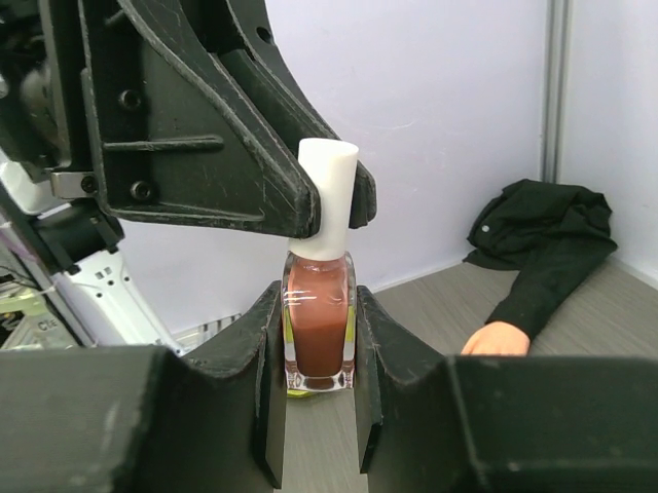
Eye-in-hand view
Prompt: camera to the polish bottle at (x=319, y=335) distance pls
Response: 4.2 inches.

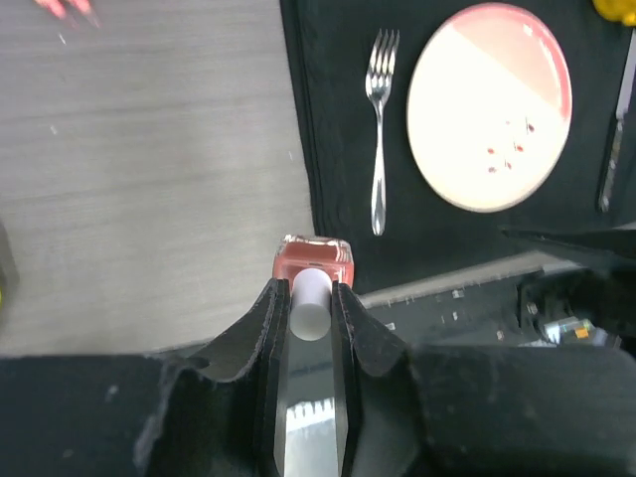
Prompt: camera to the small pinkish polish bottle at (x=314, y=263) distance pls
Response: 6.8 inches.

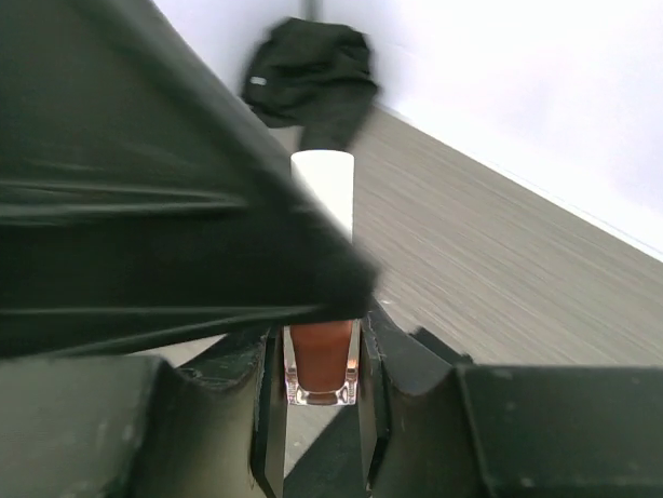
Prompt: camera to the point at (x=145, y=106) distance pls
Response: 2.5 inches.

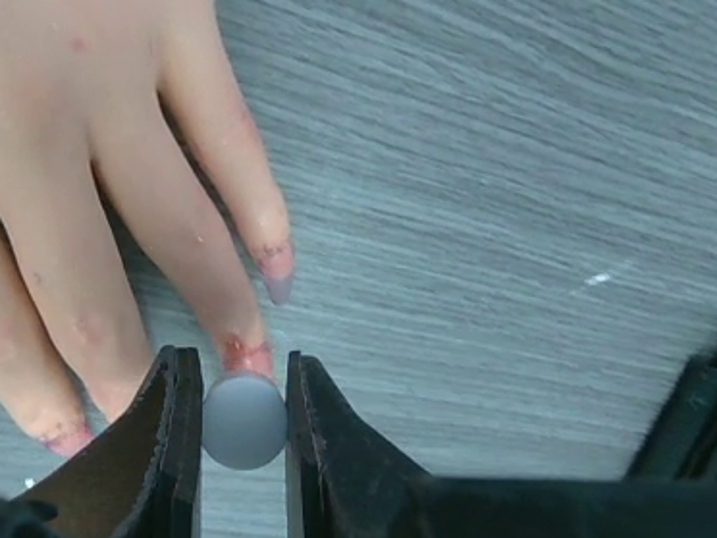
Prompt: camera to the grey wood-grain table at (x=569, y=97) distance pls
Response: 7.6 inches.

